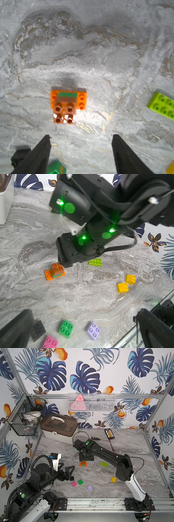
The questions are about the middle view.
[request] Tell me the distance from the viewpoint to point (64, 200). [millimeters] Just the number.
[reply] 149
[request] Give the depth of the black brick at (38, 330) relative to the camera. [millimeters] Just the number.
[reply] 294
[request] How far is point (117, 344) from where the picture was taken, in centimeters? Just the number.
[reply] 38.2
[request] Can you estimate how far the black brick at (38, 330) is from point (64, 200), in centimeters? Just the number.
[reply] 29.3
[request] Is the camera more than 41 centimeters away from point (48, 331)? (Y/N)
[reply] N
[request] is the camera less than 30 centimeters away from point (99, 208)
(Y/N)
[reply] Y
